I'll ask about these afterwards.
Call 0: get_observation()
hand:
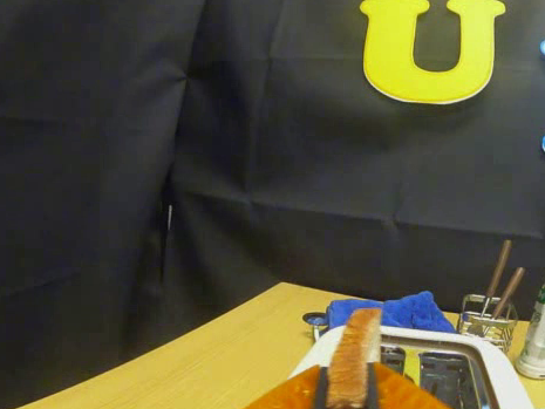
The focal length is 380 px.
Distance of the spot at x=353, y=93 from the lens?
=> About 0.770 meters.
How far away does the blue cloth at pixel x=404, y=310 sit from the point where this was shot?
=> About 0.492 meters.
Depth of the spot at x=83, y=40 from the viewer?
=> About 0.664 meters.
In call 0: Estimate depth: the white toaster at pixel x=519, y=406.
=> About 0.127 meters.
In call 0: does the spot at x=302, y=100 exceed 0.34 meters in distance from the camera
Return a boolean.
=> True
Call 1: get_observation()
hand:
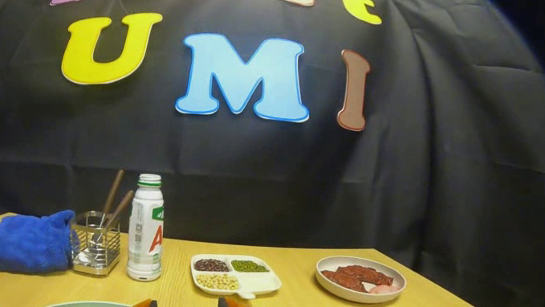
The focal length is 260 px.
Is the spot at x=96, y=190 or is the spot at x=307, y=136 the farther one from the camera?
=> The spot at x=307, y=136.
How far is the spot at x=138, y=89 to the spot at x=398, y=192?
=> About 0.896 meters.
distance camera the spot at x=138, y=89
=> About 0.647 meters.
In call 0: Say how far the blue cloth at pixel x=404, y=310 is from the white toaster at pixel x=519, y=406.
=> About 0.376 meters.
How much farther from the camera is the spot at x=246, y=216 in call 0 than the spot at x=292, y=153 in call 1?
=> 0.133 meters.
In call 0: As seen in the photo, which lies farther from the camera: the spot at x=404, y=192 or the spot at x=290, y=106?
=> The spot at x=290, y=106.
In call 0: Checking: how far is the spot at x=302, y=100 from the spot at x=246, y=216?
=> About 0.323 meters.
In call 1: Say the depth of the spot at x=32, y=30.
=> About 0.552 meters.
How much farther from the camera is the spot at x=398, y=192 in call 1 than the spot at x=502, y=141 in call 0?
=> 0.205 meters.
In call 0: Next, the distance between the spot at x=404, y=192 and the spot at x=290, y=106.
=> About 0.333 meters.
